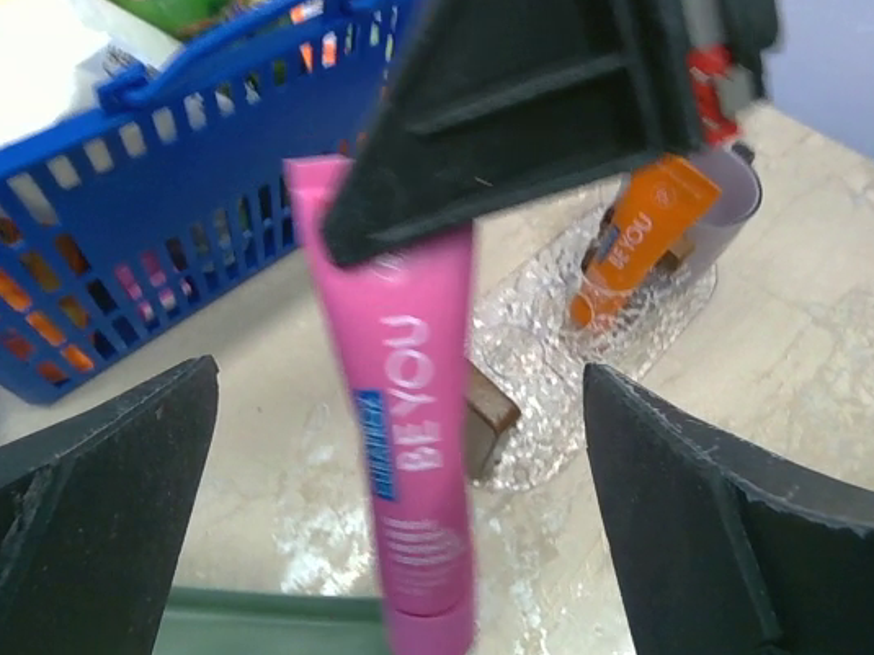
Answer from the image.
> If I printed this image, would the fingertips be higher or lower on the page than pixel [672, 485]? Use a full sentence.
The fingertips are higher in the image.
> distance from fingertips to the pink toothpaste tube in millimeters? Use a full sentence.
From the end effector fingertips to the pink toothpaste tube it is 17 mm.
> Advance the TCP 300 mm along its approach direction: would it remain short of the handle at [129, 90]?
No.
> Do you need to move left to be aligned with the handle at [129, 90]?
Yes.
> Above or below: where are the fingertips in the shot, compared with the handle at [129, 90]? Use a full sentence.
In the shot, the fingertips are below the handle at [129, 90].
